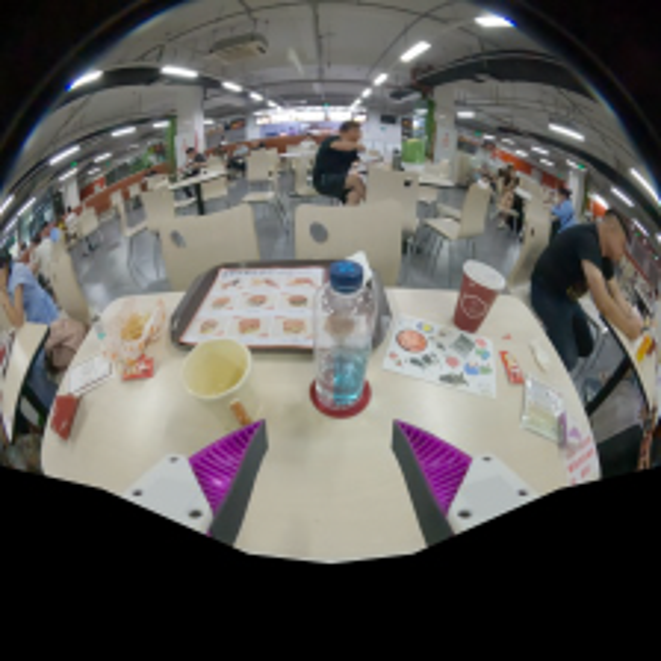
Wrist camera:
what depth is the grey tray at pixel (255,308) at
I need it in centimetres. Answer in a sentence.
The grey tray at pixel (255,308) sits about 50.2cm away.
Give me the depth of the yellow cup at pixel (219,370). I need it in centimetres. Tell me briefly.
Around 32.9cm.
Which is at less depth: the cream round table at pixel (326,488) or the patterned round mat at pixel (343,414)? Answer in a sentence.
The cream round table sits closer.
Now determine: pixel (399,500) or pixel (169,361), which is farther from the camera? Answer in a sentence.
Pixel (169,361) is the more distant one.
hey which is further back, pixel (199,323) or the red-brown cup at pixel (479,293)
Tell me briefly.
Looks like pixel (199,323).
